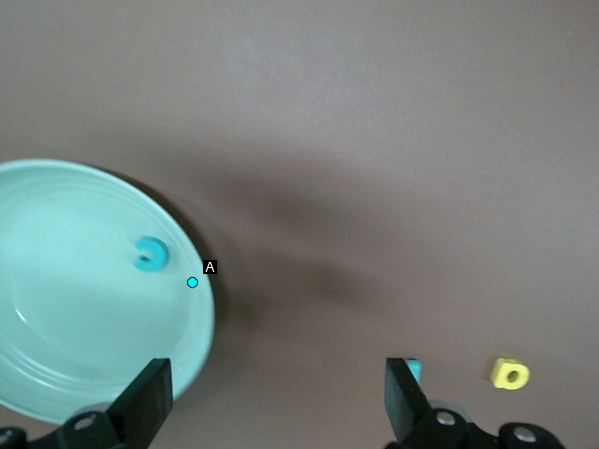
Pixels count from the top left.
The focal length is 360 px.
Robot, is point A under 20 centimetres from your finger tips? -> Yes
